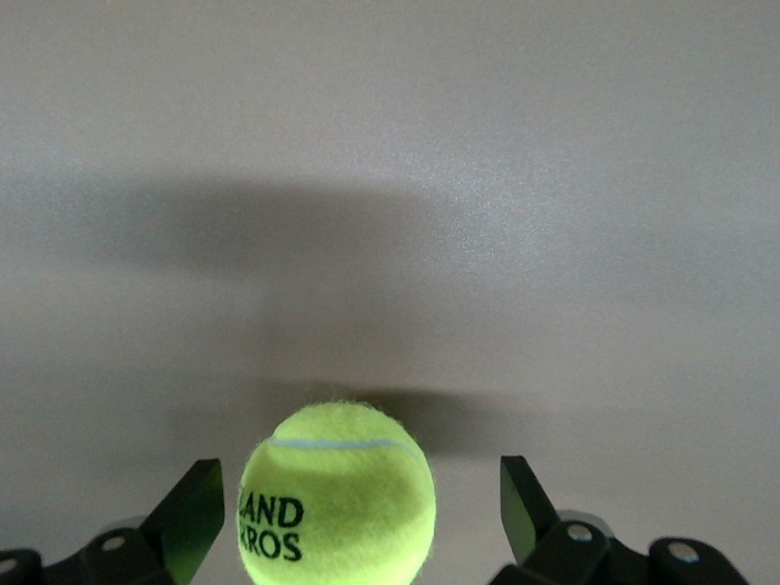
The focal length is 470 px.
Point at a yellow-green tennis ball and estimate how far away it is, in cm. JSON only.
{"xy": [335, 495], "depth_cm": 13.3}
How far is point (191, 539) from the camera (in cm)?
12.6
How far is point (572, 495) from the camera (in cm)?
19.6
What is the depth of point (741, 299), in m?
0.186
